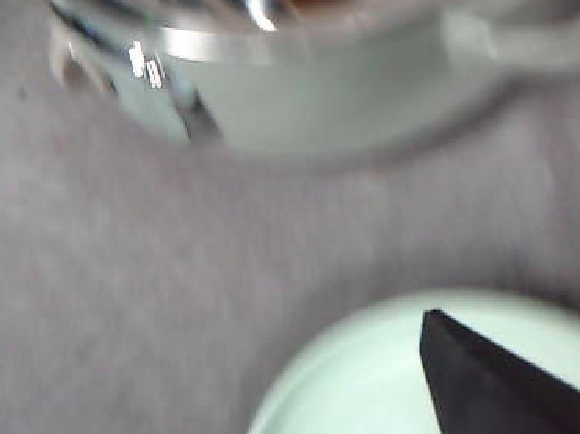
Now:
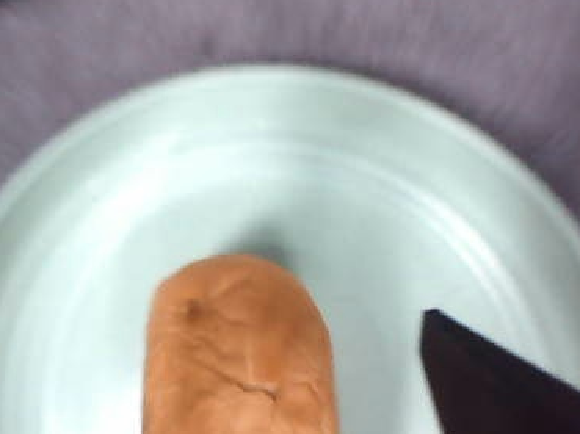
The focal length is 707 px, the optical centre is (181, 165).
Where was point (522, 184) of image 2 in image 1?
out of view
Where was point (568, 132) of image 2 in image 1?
out of view
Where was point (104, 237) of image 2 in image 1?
[398, 376]
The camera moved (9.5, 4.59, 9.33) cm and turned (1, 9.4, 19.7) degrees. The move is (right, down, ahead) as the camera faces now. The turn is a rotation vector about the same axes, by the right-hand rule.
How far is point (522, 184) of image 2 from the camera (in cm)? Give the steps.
Same point in image 1: out of view, so can't triangulate
Depth ≈ 19.0 cm
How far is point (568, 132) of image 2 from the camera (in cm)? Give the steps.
Same point in image 1: out of view, so can't triangulate
Depth ≈ 21.7 cm
